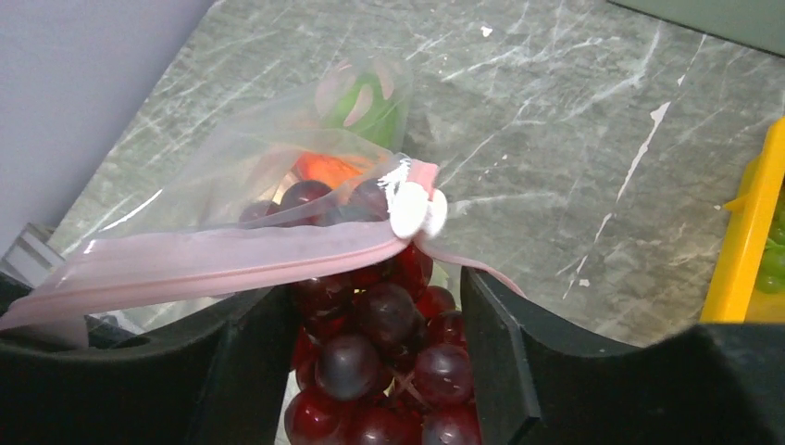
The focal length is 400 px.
the dark purple grapes distance to camera: 4.9 inches.
the zip-top bag distance to camera: 16.6 inches.
one of the dark purple grapes width, estimated: 0.8 inches.
